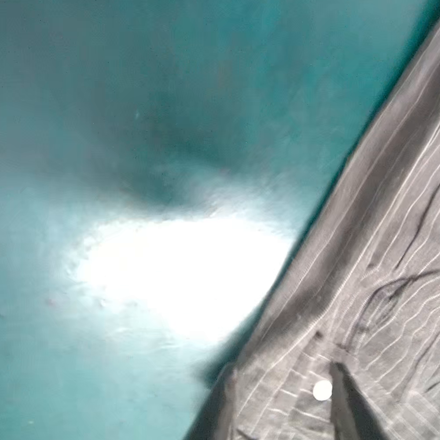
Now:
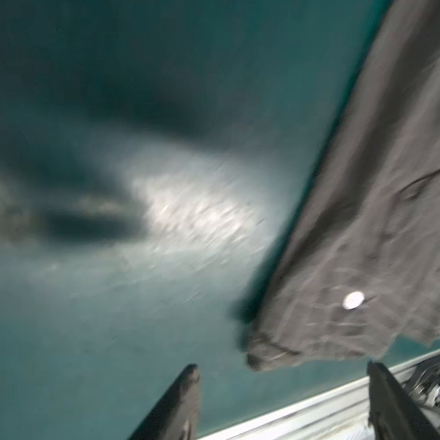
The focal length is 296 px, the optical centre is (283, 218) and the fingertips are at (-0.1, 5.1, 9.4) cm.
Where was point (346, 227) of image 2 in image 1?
[320, 314]
